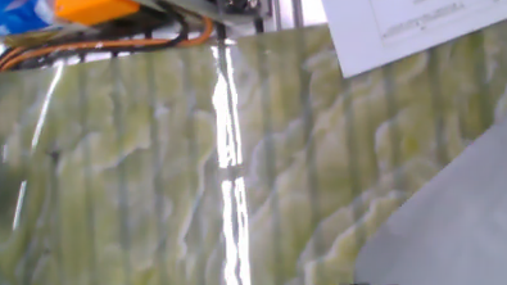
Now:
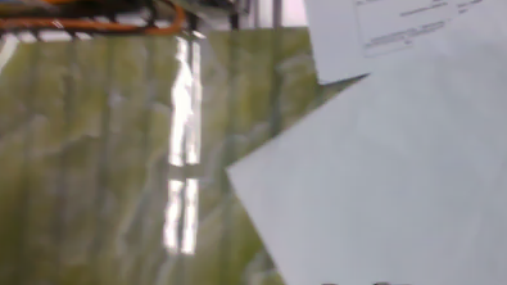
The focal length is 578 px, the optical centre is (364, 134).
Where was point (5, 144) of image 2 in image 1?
[67, 162]
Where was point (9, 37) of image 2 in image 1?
[58, 63]
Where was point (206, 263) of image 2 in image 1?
[262, 257]
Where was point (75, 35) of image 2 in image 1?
[117, 54]
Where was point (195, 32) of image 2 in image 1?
[226, 40]
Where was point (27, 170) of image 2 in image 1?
[90, 184]
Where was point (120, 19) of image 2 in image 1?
[154, 35]
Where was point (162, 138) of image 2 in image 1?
[207, 142]
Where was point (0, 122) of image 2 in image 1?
[60, 142]
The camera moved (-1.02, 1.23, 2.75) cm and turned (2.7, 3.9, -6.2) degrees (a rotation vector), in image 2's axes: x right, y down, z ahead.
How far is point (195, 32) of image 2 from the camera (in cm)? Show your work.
In image 1: (226, 40)
Lens distortion: small
Corrected for the turn = (226, 40) rotated by (-2.7, -3.9, 6.2) degrees = (195, 50)
Shift in y = 50 - 32 = 18 px
Pixels from centre = 50 - 134 = -84 px
Depth = (focal length * move down - pixels from centre * move ahead) / shift = (578 * 1.23 - (-84) * 2.75) / 18 = (710.94 - (-231)) / 18 = 941.94 / 18 = 52.3 cm
